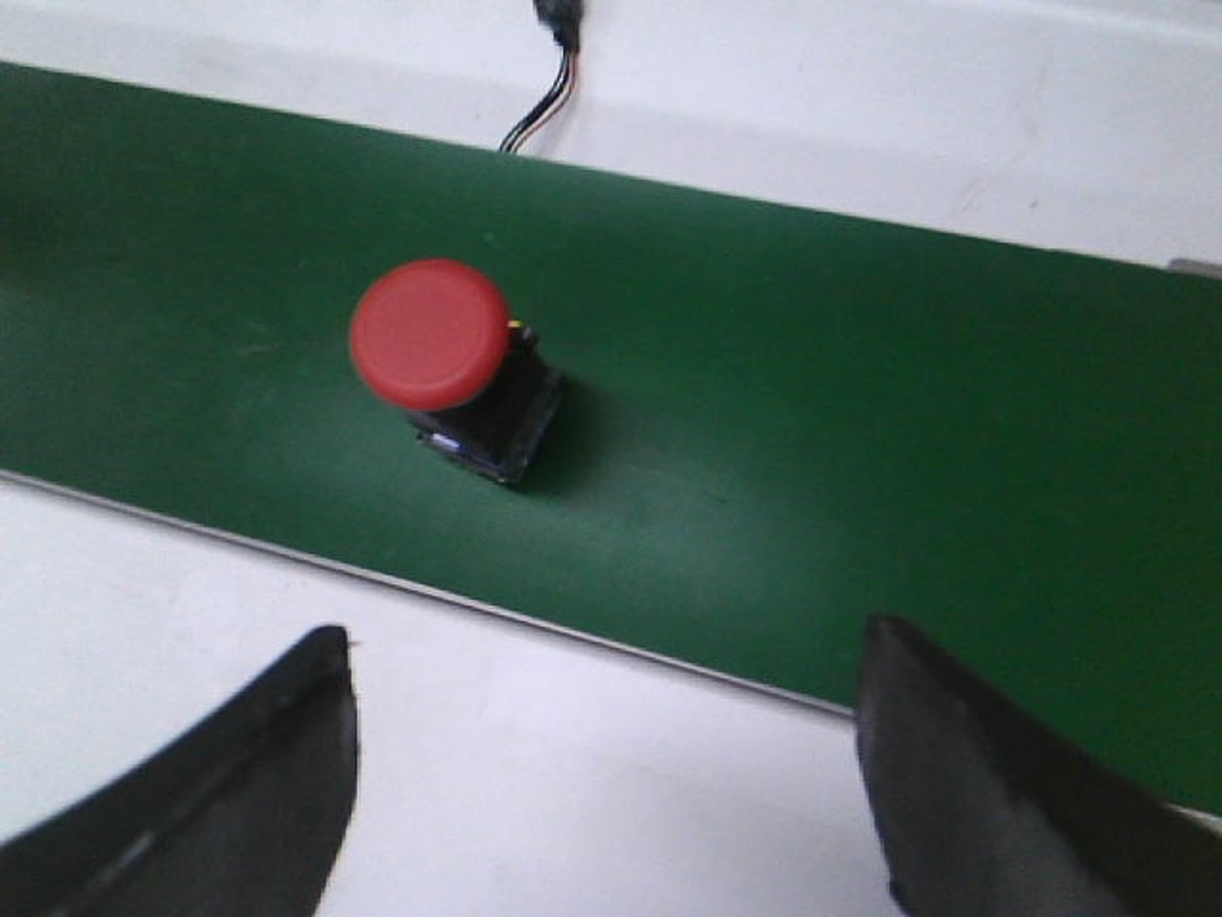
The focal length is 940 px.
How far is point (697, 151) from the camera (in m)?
0.384
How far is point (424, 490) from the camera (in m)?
0.286
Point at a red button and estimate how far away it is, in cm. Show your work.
Location: (430, 325)
Edge pixels: (350, 335), (508, 335)
Size in pixels = 508 - 350 = 158 px
Physical size ≈ 3.5 cm
Distance = focal length · physical size / size in pixels = 940 · 3.5 / 158 = 20.8 cm
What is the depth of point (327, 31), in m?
0.426
